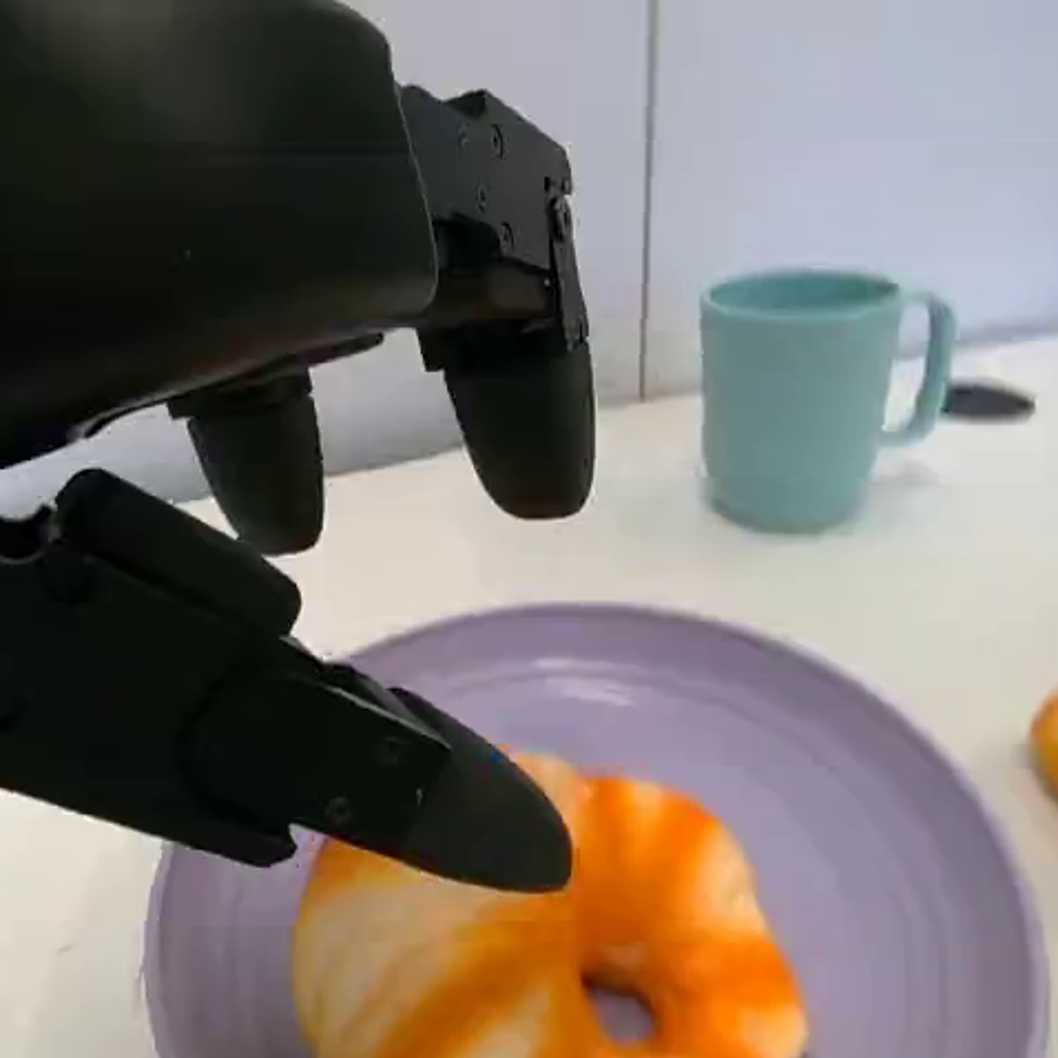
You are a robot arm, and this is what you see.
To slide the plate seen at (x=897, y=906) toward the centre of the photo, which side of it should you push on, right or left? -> Right
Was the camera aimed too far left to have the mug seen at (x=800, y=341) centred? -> Yes
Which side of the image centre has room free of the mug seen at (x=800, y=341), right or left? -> Left
